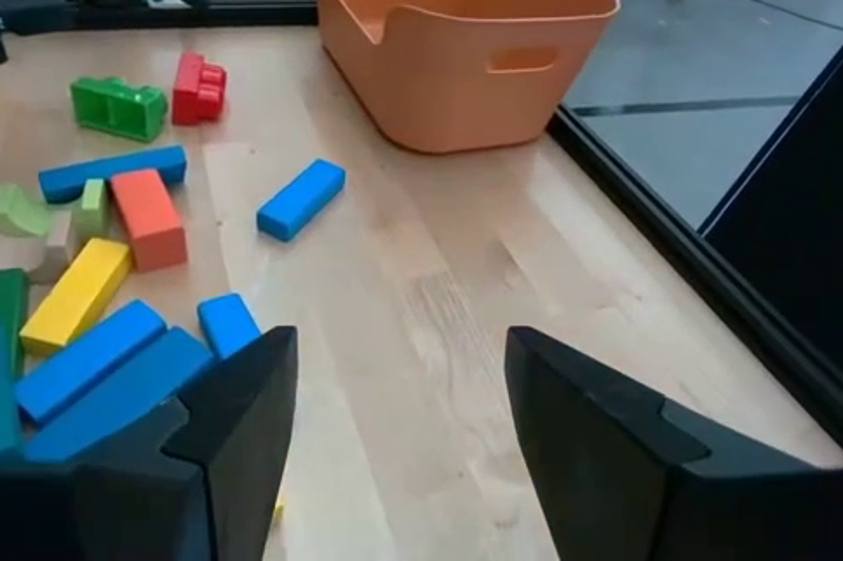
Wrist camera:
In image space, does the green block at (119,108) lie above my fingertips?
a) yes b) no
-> a
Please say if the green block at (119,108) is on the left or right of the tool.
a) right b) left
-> b
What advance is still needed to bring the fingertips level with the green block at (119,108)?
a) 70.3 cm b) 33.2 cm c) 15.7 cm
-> b
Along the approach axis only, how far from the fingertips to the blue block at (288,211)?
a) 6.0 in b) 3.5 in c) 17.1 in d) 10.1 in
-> d
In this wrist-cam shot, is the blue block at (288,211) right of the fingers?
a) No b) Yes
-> a
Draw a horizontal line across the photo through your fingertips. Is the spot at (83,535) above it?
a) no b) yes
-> a
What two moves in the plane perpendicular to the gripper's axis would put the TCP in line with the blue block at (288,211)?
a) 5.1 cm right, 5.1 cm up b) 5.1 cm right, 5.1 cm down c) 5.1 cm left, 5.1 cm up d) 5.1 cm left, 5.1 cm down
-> d
